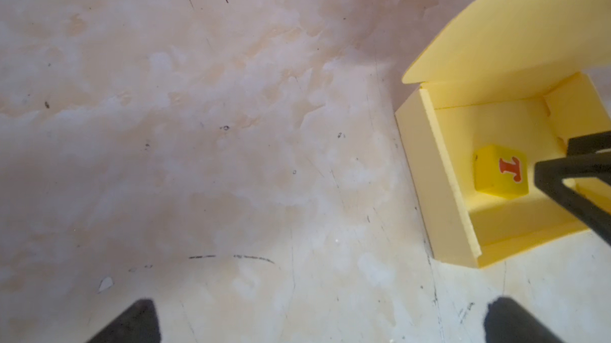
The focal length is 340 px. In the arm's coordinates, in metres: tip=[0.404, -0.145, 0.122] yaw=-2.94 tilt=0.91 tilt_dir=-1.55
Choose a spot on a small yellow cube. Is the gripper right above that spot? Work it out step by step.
Small yellow cube: at (501, 179)
Spot straight below the gripper: (275, 307)
Offset right in the image ≈ 0.150 m
Offset up in the image ≈ 0.074 m
Image right, in the arm's axes = (cos(yaw), sin(yaw)) = (cos(-2.94), sin(-2.94)) = (-0.980, -0.200)
Image up, in the arm's axes = (-sin(yaw), cos(yaw)) = (0.200, -0.980)
Move = offset right × image right + offset up × image up = 0.150 × (-0.980, -0.200) + 0.074 × (0.200, -0.980) = (-0.132, -0.103) m
Target = tip + move = (0.404, -0.145) + (-0.132, -0.103) = (0.272, -0.248) m
Distance to move = √((-0.132)² + (-0.103)²) = 0.167 m
Lined up (within 0.02 m)? 0.167 ≥ 0.02, so no
